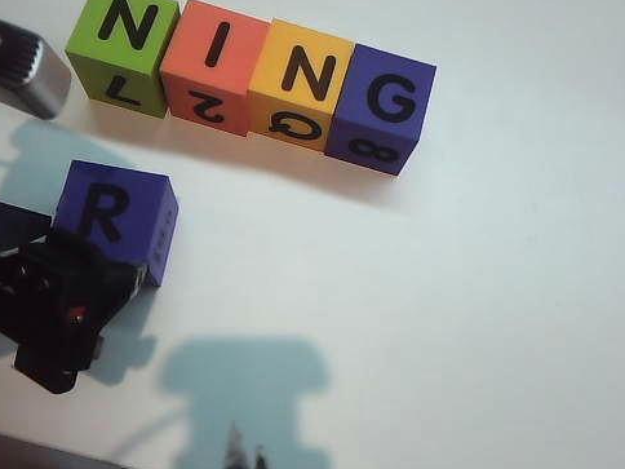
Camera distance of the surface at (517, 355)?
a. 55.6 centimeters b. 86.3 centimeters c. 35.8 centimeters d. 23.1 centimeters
c. 35.8 centimeters
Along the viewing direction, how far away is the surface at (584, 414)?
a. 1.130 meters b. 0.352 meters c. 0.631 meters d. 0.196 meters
b. 0.352 meters
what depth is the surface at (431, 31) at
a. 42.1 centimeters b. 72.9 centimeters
a. 42.1 centimeters
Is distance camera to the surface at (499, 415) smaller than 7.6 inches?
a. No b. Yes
a. No
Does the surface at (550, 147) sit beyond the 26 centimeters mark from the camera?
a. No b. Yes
b. Yes
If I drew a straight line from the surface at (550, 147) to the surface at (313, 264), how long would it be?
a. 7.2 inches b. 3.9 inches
a. 7.2 inches
